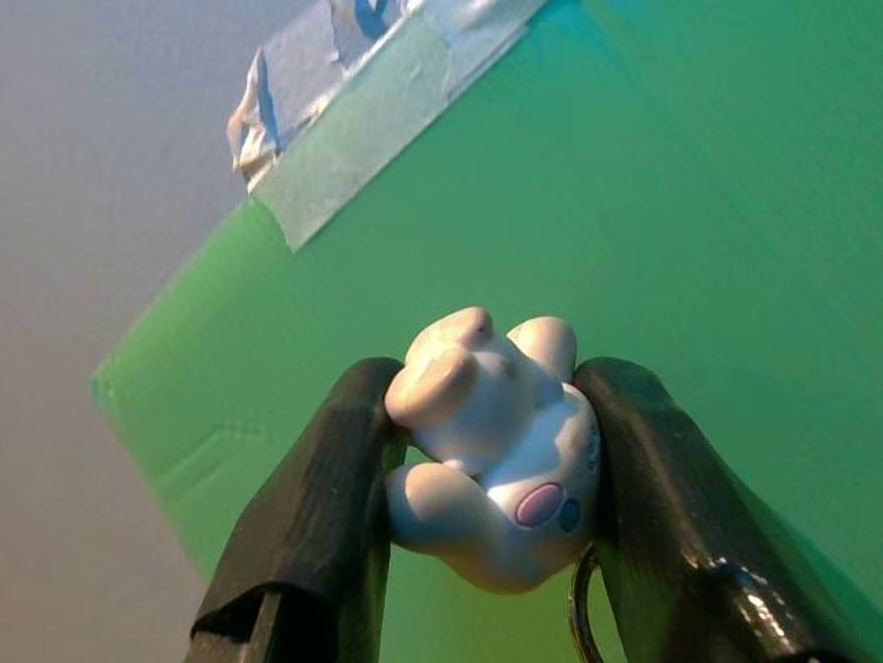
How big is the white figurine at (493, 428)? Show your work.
True size ~ 3.6 cm
Endpoints: (493, 328), (493, 591)
Size in the image = 591 - 328 = 263 px
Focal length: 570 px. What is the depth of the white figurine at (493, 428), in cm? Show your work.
Distance = focal length * true size / size in the image = 570 * 3.6 / 263 = 7.8 cm
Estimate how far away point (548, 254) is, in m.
0.109
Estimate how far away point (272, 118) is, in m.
0.133
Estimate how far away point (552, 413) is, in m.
0.079
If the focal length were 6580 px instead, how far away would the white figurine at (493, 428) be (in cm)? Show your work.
Distance = focal length * true size / size in the image = 6580 * 3.6 / 263 = 90.1 cm
